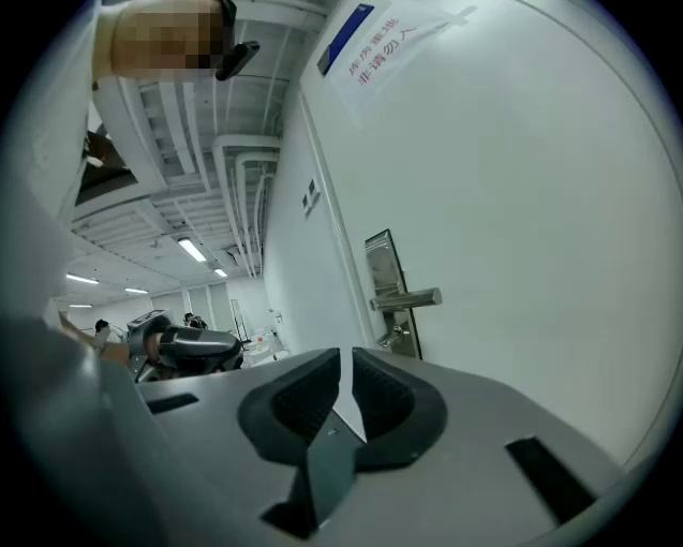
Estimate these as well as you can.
What's the camera's distance to the spot at pixel [350, 408] in inches? Return JSON. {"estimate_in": 33.2}
Give the 3D distance separating the spot at pixel [346, 305] and the spot at pixel [349, 418]. (in inches) Return JSON. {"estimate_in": 36.4}
Is distance camera to the spot at pixel [349, 418] smaller than 20 inches? Return JSON. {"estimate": false}
Not the pixel distance, the real one: how far is the spot at pixel [350, 408] from the spot at pixel [458, 324] in inches? Return JSON. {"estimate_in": 38.2}
